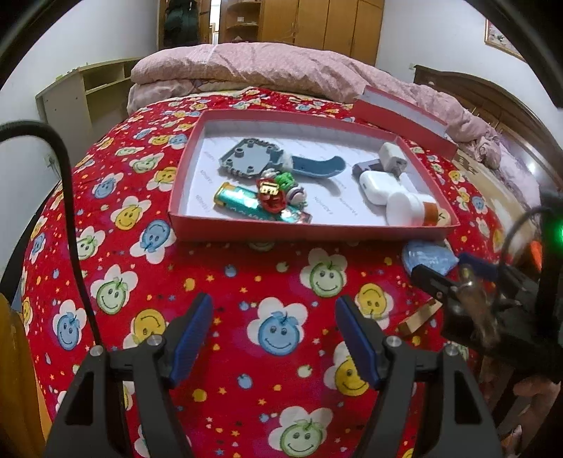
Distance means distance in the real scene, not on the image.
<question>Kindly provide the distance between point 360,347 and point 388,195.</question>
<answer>16.6 centimeters.</answer>
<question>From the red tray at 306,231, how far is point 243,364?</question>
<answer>9.7 centimeters.</answer>
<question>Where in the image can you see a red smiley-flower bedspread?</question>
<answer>225,282</answer>
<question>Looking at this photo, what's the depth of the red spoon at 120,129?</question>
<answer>I don't see any red spoon in this image.</answer>
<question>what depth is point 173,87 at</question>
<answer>55.9 centimeters.</answer>
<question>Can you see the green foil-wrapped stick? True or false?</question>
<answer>True.</answer>
